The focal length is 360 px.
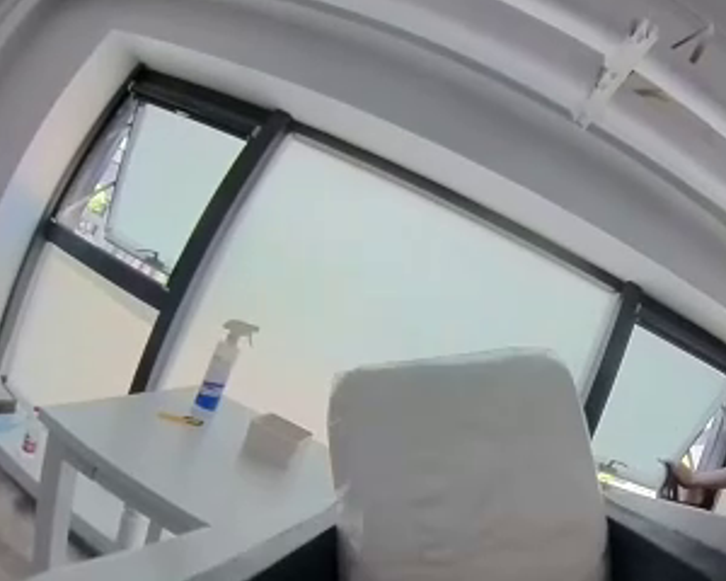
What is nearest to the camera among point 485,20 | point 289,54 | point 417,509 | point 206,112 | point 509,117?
point 417,509

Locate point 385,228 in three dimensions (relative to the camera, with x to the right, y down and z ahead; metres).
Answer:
(0.090, -0.256, 1.518)

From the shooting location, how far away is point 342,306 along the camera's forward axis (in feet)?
4.85

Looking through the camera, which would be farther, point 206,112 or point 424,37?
point 206,112

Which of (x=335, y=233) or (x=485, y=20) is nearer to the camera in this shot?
(x=485, y=20)

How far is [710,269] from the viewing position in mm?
969

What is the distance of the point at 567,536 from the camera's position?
61mm

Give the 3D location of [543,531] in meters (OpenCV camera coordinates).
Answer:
(0.036, 0.053, 0.062)

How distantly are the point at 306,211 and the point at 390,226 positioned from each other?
36.2cm

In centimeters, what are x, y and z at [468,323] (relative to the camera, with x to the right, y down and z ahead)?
(41.4, 13.0, 140.4)

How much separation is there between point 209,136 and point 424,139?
42.97 inches

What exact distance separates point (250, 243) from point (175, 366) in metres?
0.60

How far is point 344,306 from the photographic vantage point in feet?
4.85

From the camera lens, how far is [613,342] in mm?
1218

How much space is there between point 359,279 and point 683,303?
4.481ft

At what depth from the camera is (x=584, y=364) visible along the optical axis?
4.290 feet

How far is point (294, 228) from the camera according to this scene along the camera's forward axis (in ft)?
5.13

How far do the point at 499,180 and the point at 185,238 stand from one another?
54.23 inches

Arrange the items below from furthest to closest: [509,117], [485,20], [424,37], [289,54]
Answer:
1. [289,54]
2. [509,117]
3. [424,37]
4. [485,20]

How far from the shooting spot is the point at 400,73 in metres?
1.23

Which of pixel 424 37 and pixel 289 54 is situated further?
pixel 289 54

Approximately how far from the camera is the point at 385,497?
3.00 inches

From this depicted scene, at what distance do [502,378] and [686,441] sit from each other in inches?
82.69
